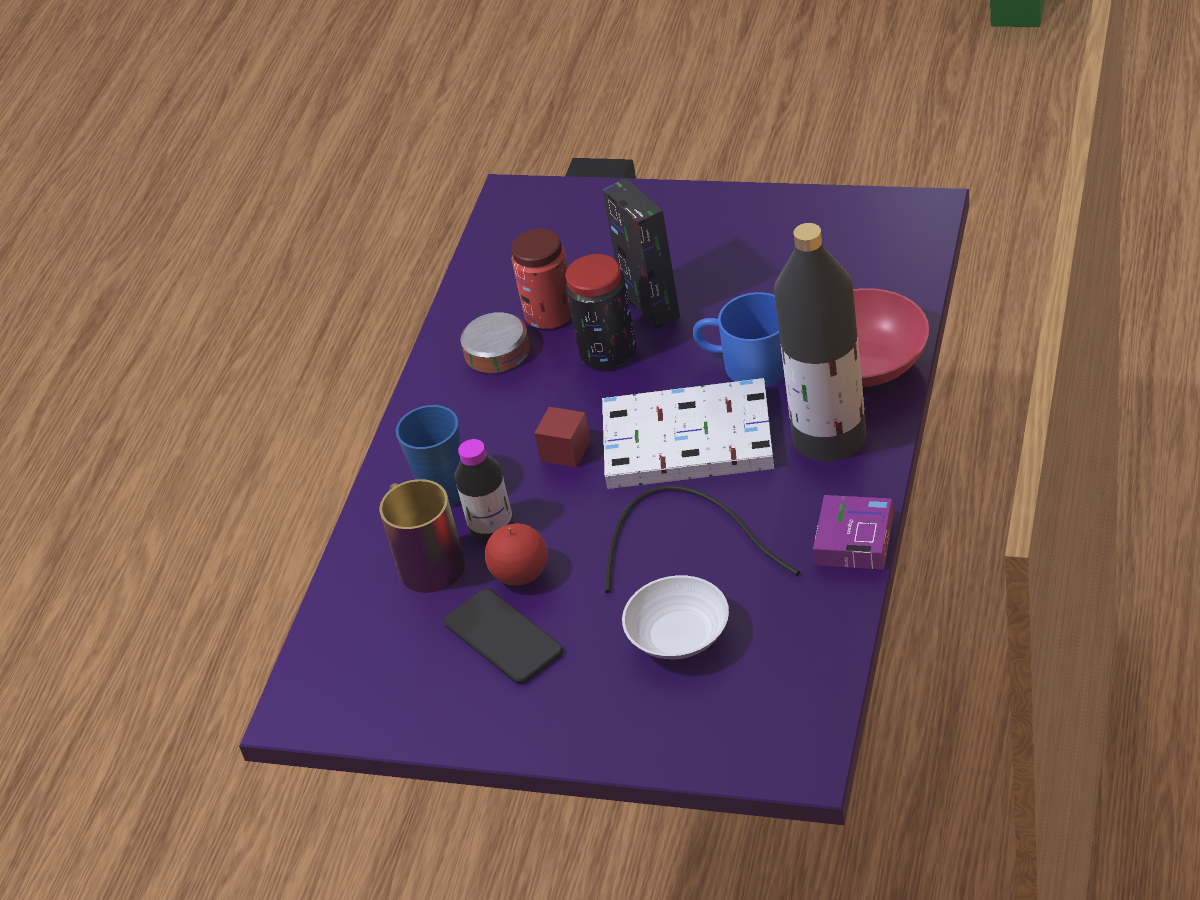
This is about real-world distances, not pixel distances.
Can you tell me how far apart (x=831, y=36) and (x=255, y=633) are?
74.09 inches

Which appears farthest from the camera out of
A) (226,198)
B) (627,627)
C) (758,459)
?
(226,198)

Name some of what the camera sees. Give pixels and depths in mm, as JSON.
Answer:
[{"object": "bottle", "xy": [820, 350], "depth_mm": 2561}, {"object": "cup", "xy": [432, 446], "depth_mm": 2637}]

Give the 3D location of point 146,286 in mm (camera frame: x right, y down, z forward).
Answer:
(-905, -326, 4557)

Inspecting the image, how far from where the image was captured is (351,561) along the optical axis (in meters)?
2.679

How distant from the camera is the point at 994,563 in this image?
3.694m

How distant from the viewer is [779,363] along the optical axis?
277.3 cm

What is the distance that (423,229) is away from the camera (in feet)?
14.949

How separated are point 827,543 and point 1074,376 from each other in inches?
13.62

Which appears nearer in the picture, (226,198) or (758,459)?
(758,459)

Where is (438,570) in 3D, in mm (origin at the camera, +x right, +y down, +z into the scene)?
(-184, 137, 2603)

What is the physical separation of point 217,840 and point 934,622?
3.848 ft

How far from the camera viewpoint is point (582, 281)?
2.772 metres

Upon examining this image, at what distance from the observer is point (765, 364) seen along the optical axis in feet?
9.072

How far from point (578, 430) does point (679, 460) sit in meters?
0.130

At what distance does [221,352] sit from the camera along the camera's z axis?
172.15 inches

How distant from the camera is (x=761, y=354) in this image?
2.753 m

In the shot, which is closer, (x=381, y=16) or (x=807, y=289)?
(x=807, y=289)
